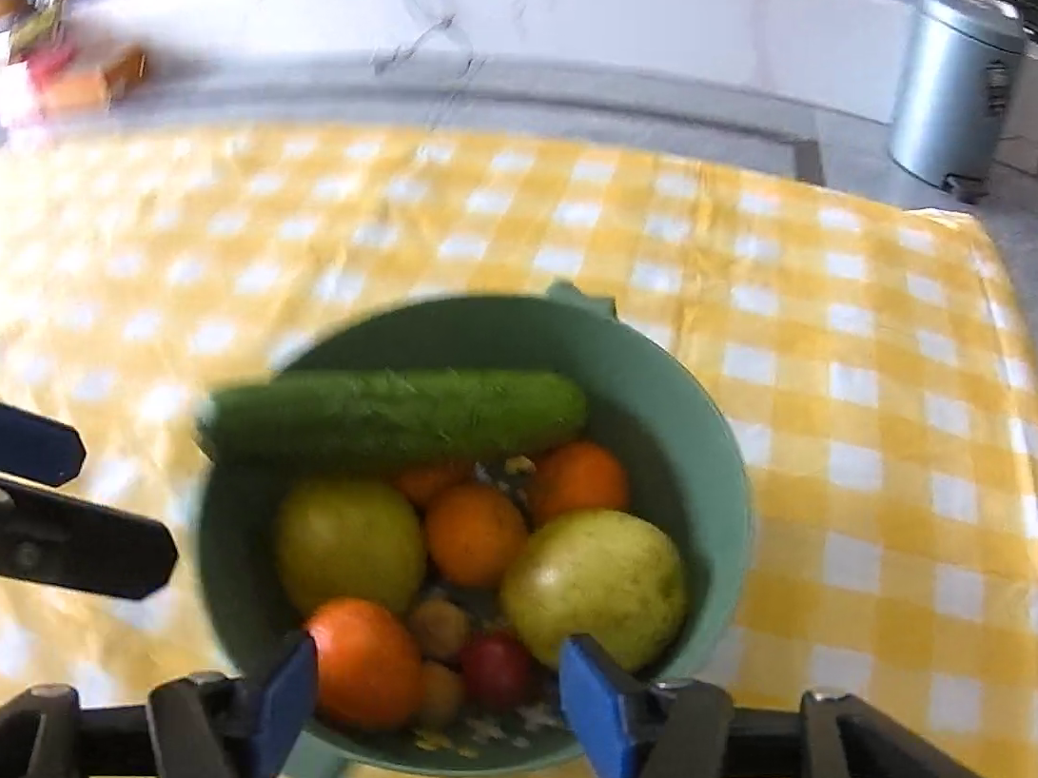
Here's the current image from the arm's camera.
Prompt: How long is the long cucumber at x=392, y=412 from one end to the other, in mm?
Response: 152mm

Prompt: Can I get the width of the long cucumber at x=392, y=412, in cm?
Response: 4cm

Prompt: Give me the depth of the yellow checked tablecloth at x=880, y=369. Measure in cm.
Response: 35cm

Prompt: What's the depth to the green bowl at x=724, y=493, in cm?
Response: 24cm

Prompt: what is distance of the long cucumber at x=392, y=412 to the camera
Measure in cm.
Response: 25cm

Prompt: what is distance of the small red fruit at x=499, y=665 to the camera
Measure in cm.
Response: 26cm

